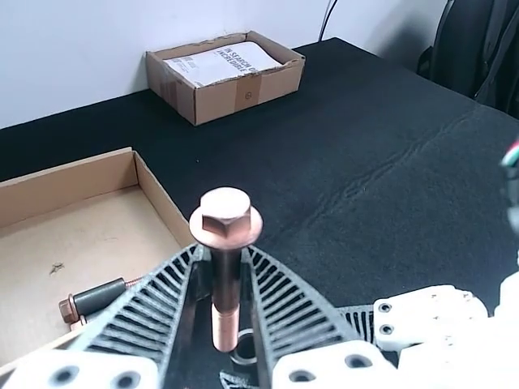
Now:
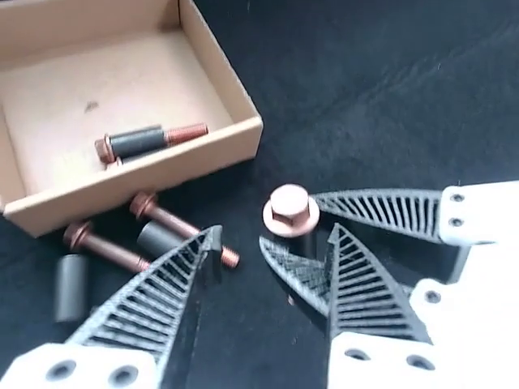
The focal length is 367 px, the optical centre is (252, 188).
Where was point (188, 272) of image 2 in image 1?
on the gripper
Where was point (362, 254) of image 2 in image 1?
on the gripper
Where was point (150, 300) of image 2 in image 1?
on the gripper
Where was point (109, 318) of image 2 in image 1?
on the gripper
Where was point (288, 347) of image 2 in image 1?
out of view
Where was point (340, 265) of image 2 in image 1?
on the gripper
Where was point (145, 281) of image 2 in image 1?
on the gripper
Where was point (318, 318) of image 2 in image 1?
on the gripper
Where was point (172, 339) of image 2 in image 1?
on the gripper
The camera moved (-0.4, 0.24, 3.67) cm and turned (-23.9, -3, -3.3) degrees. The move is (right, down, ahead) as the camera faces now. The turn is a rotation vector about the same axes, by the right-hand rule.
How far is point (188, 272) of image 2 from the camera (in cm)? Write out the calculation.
Same point in image 1: it moves with the camera, so can't triangulate
Estimated depth ~ 9.8 cm
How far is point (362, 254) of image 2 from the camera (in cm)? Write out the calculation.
Same point in image 1: it moves with the camera, so can't triangulate
Estimated depth ~ 9.6 cm
